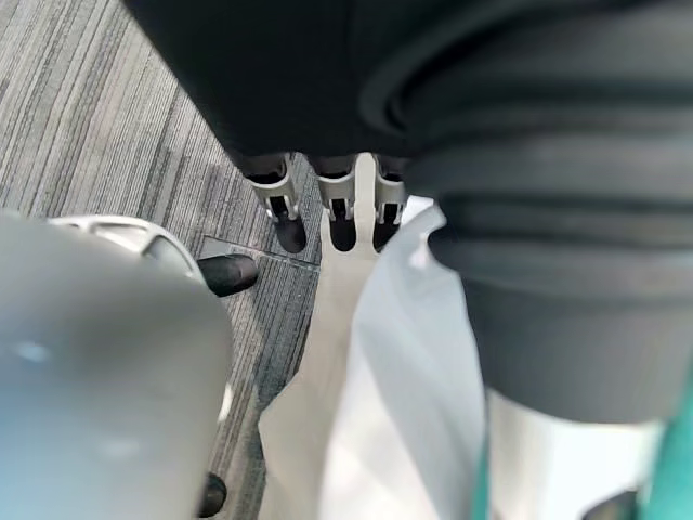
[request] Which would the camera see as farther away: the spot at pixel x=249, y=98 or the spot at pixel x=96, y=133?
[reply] The spot at pixel x=96, y=133.
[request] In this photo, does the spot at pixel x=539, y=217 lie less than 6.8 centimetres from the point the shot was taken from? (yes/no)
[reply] Yes.
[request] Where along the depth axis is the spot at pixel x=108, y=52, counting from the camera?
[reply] 53.4 centimetres.
